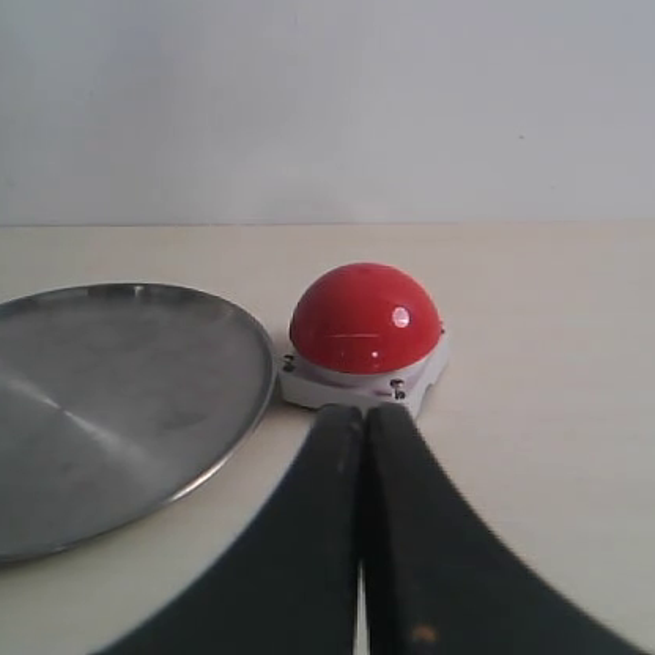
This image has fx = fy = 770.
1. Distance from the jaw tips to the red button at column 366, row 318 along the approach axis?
30.7 cm
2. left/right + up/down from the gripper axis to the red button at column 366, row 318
right: 0.8 cm / down: 12.4 cm
